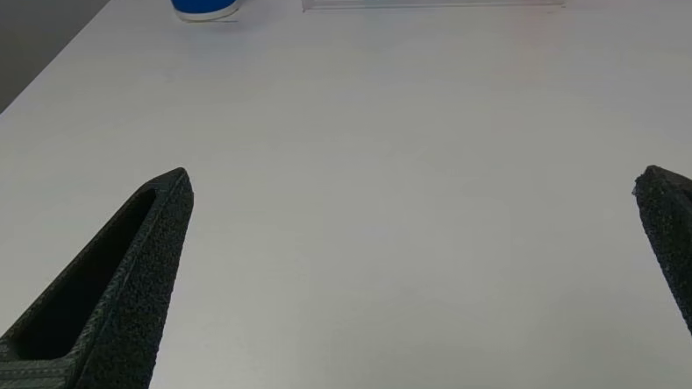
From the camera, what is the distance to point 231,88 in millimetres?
431

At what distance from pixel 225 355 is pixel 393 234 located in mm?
106

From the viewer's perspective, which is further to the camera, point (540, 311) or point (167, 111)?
point (167, 111)

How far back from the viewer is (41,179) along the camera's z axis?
36.3cm

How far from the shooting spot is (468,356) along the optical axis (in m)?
0.24

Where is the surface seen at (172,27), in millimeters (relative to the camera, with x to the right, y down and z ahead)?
(-157, -152, 522)

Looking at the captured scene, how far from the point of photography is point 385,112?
392 mm

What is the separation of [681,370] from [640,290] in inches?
1.71

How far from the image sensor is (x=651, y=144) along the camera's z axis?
0.35 meters

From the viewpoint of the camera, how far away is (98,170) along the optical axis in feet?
1.20

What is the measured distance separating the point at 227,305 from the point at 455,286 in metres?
0.11

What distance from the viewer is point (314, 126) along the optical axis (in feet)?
1.26

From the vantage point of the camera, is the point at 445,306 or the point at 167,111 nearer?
the point at 445,306

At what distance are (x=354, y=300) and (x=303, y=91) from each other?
20.0 centimetres

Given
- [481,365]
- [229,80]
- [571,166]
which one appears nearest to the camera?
[481,365]

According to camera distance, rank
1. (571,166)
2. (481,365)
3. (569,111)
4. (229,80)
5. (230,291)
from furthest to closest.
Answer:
(229,80), (569,111), (571,166), (230,291), (481,365)

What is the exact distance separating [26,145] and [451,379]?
12.70 inches

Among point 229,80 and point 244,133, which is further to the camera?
point 229,80

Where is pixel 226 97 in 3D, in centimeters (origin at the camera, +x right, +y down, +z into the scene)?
(-8.7, -7.1, 42.2)

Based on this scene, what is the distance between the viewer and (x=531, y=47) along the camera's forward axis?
0.45 meters

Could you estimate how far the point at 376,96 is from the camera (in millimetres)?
408

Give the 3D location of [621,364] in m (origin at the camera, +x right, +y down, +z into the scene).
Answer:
(0.118, 0.072, 0.234)

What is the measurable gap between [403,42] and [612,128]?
0.19 meters
